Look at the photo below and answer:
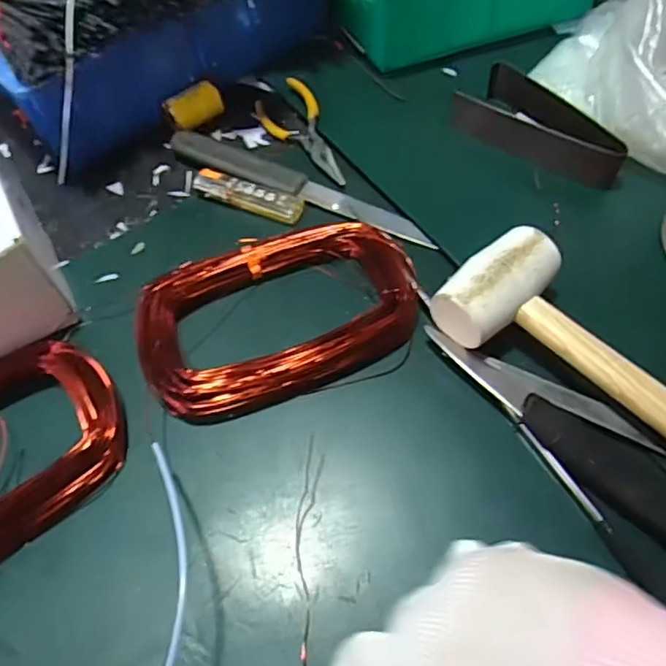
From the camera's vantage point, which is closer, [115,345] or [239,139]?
[115,345]

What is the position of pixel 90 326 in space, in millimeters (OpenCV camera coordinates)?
(-166, -4, 398)

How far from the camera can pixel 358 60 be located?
530 millimetres

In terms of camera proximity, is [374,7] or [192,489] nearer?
[192,489]

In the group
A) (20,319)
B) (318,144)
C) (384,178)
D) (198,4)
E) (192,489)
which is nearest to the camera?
(192,489)

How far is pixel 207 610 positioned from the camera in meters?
0.296

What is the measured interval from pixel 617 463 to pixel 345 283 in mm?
200

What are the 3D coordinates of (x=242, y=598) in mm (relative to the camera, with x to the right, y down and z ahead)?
(-47, 137, 300)

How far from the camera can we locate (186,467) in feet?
1.120

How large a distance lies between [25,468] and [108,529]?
0.213 ft

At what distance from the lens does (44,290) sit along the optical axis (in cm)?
36.6

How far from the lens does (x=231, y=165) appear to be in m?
0.457

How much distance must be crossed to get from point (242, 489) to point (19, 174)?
335mm

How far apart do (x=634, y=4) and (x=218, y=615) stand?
50.7 cm

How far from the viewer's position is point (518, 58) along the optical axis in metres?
0.514

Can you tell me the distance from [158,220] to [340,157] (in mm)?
151

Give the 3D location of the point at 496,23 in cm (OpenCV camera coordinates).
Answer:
(14.9, -28.3, 52.9)

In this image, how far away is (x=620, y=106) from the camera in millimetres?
429

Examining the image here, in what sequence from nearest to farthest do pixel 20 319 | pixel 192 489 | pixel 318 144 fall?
1. pixel 192 489
2. pixel 20 319
3. pixel 318 144

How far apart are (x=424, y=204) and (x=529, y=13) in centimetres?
20.6

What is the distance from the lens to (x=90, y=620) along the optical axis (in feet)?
1.003

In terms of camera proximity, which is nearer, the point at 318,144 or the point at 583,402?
the point at 583,402

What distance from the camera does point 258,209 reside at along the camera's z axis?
437 millimetres
